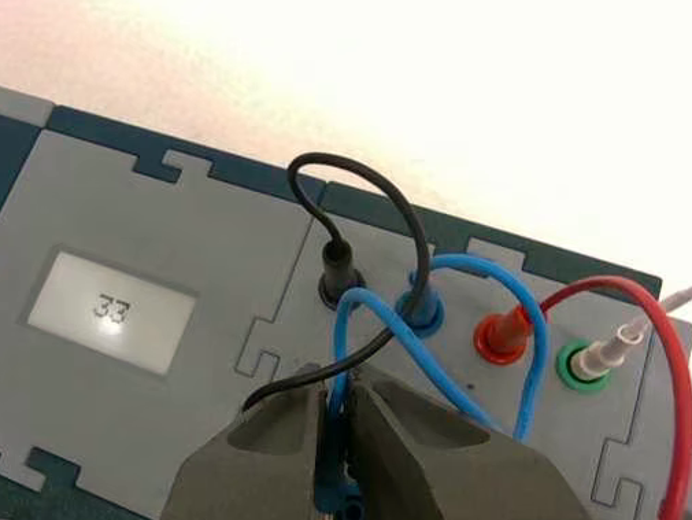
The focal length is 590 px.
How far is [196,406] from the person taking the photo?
0.541 feet

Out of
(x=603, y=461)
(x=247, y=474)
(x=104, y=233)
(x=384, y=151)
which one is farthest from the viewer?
(x=384, y=151)

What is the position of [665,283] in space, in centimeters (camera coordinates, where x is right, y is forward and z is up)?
(13.7, 26.2, -1.0)

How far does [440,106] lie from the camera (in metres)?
0.292

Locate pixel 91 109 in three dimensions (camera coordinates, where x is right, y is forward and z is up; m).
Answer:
(-0.135, 0.300, 0.080)

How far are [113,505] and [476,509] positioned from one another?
123 millimetres

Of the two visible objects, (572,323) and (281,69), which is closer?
(572,323)

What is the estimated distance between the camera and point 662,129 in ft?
0.933

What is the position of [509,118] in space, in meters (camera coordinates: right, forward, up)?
(0.078, 0.289, 0.068)

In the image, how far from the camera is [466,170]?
281mm

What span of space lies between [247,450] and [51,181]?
143mm

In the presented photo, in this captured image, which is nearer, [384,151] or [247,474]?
[247,474]

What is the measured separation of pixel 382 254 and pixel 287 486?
10.6 cm

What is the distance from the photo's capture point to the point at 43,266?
180mm

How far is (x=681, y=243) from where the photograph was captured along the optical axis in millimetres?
267

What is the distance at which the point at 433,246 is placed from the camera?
0.578 feet

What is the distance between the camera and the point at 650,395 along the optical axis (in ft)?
0.529

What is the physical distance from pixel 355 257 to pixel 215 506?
111 millimetres

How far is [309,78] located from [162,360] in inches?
7.18

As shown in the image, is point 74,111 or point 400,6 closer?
point 74,111

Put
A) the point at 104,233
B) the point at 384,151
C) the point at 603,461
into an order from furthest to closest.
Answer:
the point at 384,151 > the point at 104,233 > the point at 603,461

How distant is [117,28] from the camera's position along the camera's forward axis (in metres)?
0.315

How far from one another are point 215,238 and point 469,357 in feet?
0.274
